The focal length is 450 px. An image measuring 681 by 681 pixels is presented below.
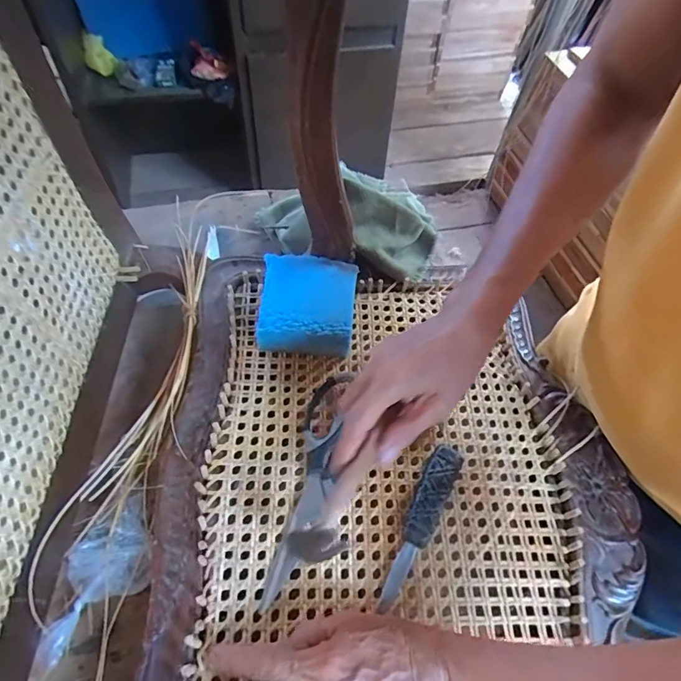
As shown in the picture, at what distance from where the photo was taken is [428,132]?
195.7cm

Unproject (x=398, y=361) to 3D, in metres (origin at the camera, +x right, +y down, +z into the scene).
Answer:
(0.044, 0.016, 0.341)

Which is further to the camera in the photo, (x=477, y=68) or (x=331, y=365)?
(x=477, y=68)

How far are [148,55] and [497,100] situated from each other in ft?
5.689

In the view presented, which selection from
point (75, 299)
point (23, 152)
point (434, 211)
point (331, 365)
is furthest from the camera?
point (434, 211)

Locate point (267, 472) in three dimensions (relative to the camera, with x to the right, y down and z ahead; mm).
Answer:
(-64, 116, 397)

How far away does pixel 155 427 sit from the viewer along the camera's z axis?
0.410m

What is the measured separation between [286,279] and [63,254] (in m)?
0.191

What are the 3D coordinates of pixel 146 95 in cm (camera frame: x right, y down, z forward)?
(-47.3, -59.7, 109.8)

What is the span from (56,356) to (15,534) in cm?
13.2

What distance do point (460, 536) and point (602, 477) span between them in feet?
0.518

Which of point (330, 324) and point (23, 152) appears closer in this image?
point (23, 152)

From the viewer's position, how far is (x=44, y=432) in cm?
34.7

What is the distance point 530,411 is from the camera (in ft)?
1.523

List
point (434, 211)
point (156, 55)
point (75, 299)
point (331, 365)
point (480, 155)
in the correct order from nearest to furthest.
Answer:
point (75, 299) → point (331, 365) → point (156, 55) → point (434, 211) → point (480, 155)

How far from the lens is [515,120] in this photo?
1542 mm

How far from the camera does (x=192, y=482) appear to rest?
381 mm

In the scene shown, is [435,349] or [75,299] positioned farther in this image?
[75,299]

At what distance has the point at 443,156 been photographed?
1.913 meters

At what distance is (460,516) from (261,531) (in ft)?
0.568

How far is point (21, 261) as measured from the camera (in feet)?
1.072

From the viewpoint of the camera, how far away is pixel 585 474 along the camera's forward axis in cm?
43.2

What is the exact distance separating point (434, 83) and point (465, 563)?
86.33 inches
